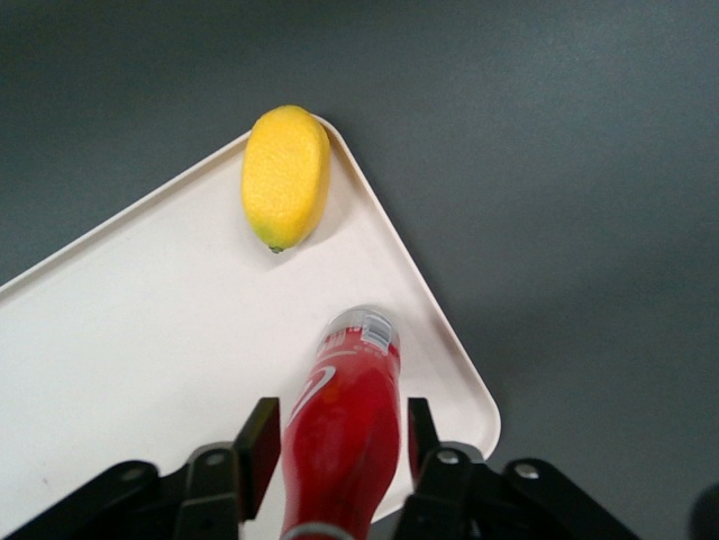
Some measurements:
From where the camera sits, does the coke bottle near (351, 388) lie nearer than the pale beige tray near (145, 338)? Yes.
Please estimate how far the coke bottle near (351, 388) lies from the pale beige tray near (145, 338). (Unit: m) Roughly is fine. 0.20 meters.
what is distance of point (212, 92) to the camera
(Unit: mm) 285 millimeters.
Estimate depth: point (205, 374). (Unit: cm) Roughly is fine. 30 centimeters.
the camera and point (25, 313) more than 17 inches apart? No.
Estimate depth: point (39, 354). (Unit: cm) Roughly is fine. 30 centimeters.
